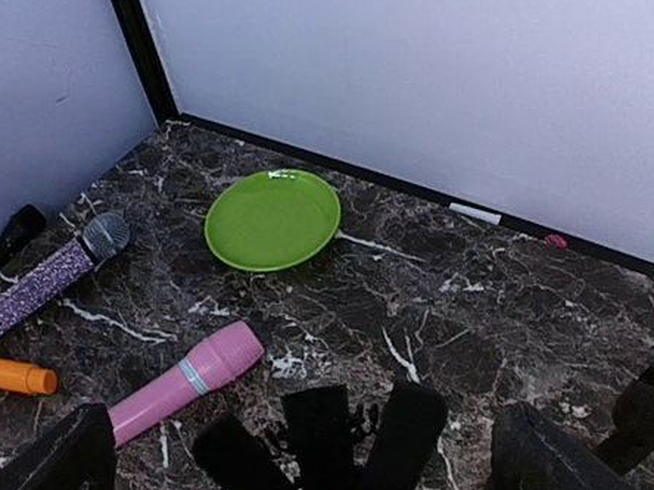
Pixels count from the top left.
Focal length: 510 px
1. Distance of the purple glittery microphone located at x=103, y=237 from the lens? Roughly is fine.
0.53 m
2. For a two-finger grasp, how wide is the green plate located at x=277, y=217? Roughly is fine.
0.15 m
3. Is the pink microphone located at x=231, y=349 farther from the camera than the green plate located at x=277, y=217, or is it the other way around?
The green plate
